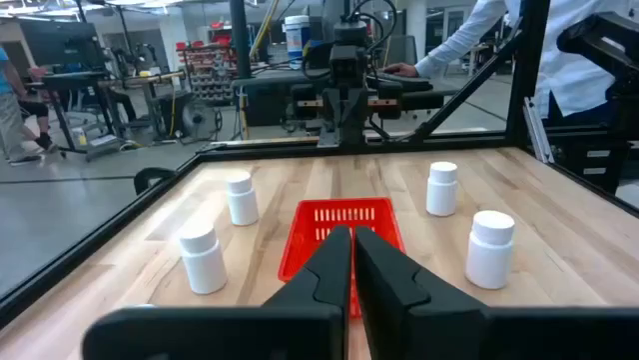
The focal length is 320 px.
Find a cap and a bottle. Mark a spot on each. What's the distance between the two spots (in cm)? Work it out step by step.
Cap: at (442, 168), depth ≈ 35.3 cm
Bottle: at (489, 256), depth ≈ 26.6 cm
Offset in the image plane ≈ 7.7 cm
Depth offset = 35.3 − 26.6 = 8.7 cm
Distance = √(offset in the image plane² + depth offset²) = √(7.7² + 8.7²) = 11.6 cm
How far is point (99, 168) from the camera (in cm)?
254.6
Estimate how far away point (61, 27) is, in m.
2.750
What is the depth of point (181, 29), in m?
3.133
